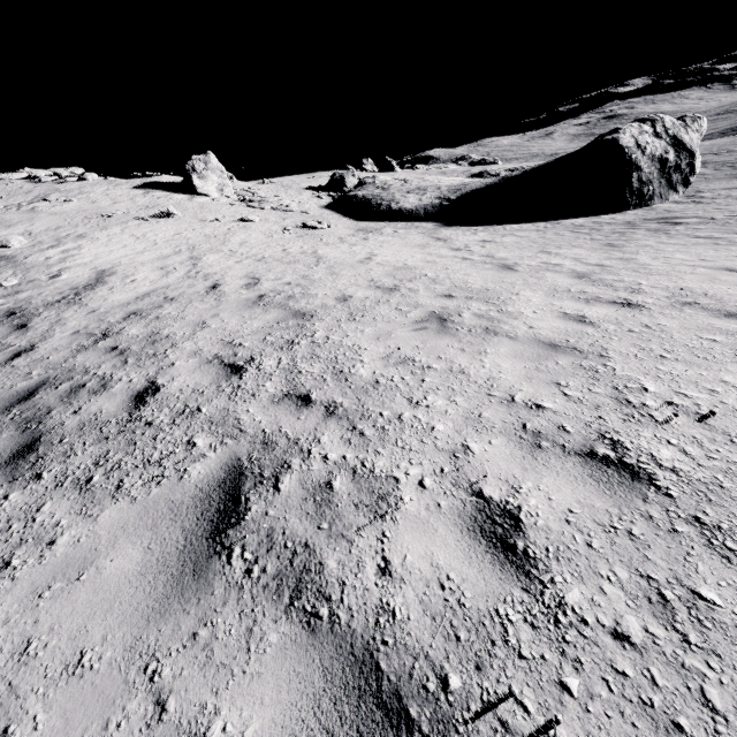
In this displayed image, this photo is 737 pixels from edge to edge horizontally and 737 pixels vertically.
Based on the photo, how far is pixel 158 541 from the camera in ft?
8.36

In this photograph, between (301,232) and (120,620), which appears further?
(301,232)

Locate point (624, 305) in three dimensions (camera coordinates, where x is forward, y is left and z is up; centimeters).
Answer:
(547, -380, 93)

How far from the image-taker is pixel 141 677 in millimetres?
1847

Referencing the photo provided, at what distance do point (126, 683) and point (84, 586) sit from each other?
0.78 m

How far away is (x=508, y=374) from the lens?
4027mm

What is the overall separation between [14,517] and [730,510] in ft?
16.6

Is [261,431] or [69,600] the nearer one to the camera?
[69,600]

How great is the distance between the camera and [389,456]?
3.02m

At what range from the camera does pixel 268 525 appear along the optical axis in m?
2.56

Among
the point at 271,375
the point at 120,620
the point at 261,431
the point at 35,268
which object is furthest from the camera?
the point at 35,268

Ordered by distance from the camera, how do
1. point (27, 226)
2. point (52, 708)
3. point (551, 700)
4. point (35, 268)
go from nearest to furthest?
point (551, 700) → point (52, 708) → point (35, 268) → point (27, 226)

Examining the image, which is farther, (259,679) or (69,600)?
(69,600)

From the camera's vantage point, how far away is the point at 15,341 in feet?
23.8

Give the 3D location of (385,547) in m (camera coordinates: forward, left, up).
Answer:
(2.31, -0.10, -1.12)

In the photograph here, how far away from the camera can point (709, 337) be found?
4406 mm

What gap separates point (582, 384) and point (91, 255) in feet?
56.0

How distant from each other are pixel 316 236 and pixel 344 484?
1709 cm

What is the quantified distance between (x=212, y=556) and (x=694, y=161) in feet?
112

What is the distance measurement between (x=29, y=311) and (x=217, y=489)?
9.72m

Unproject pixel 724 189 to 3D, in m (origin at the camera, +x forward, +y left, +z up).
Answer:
(23.47, -22.70, 11.40)

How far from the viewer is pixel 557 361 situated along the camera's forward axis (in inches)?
166

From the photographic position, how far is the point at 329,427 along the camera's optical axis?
11.3ft
